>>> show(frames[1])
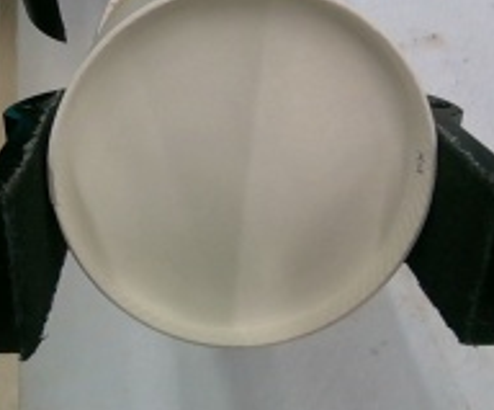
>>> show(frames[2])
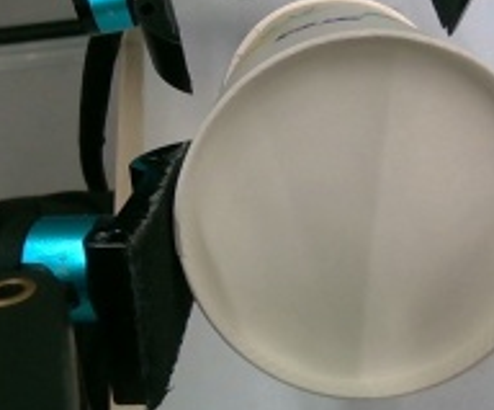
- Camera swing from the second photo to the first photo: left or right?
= right
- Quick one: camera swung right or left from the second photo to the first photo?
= right
